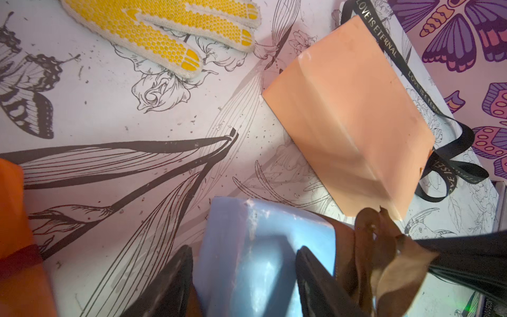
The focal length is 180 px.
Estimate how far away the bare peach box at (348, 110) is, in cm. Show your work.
True size ≈ 16.6 cm
Edges: (306, 50), (411, 201)
Apparent size = √((411 - 306)² + (201 - 50)²) = 184 px
Depth = focal length × true size / apparent size = 180 × 16.6 / 184 = 16.2 cm
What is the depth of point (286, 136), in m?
0.208
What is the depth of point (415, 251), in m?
0.101
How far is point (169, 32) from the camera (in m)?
0.177
